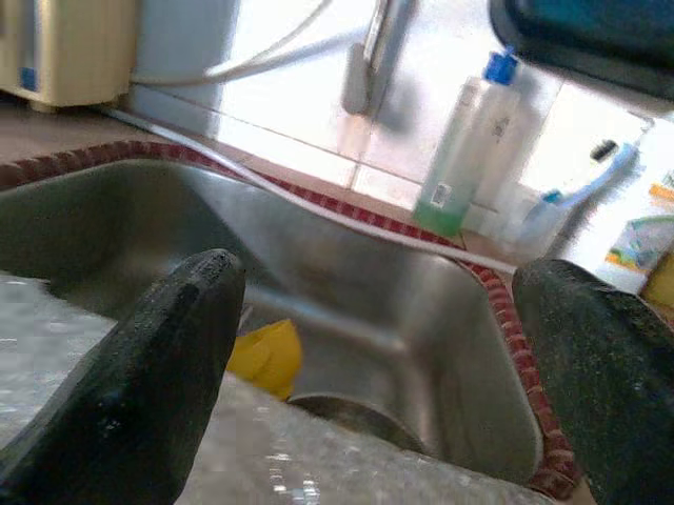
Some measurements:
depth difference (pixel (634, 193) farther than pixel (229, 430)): 12.2 in
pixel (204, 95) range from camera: 21.1 in
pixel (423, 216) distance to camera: 19.7 in
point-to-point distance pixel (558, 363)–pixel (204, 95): 21.4 in
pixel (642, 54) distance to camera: 16.0 in
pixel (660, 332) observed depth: 2.6 in
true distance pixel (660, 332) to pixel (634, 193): 18.4 in
